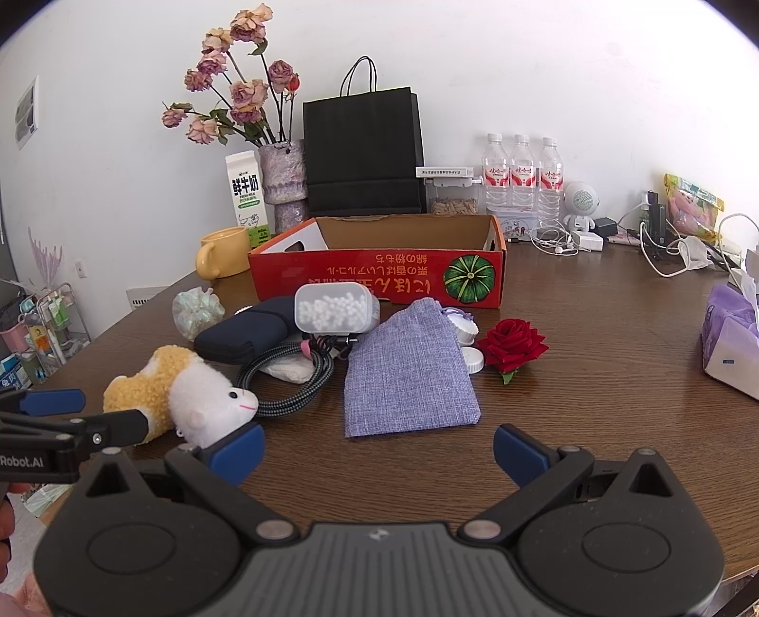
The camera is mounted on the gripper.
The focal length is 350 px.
Determine the physical width of the lavender woven cloth bag. In millimetres, please. Leave out the unit.
94
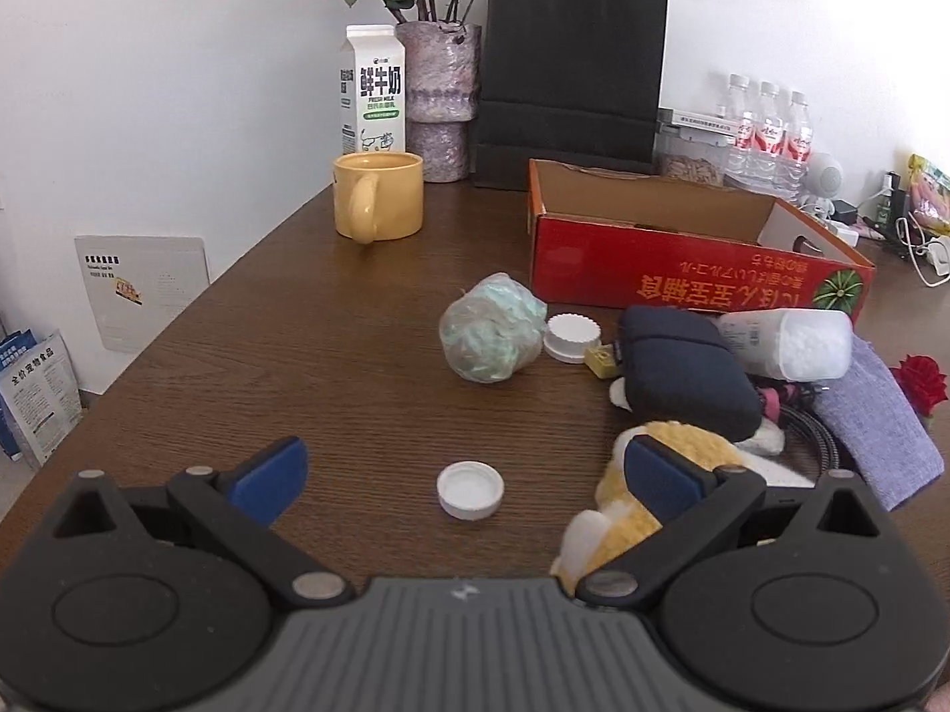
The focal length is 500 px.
Determine the physical width of the yellow mug. In millimetres, please. Leave out the unit.
91
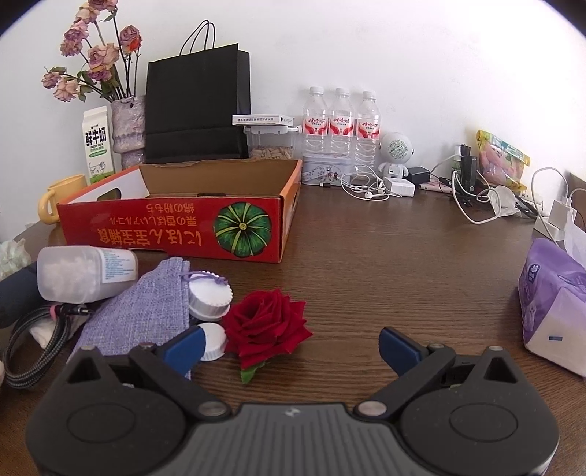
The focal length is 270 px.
Determine the physical width of the red fabric rose. In millimetres, please. Leave out the unit.
52
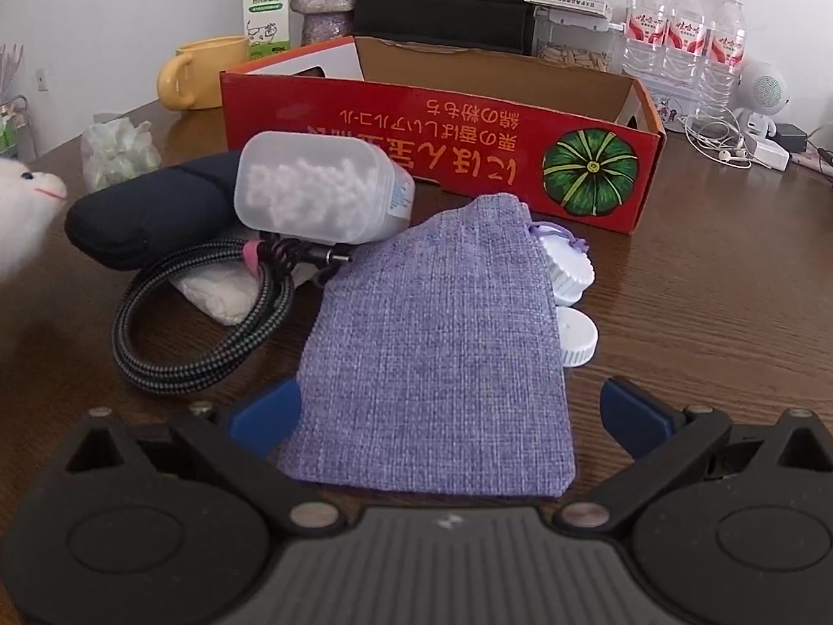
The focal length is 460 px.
Determine the physical width of the purple cloth pouch at pixel (432, 381). In millimetres, please. Leave out the unit.
94
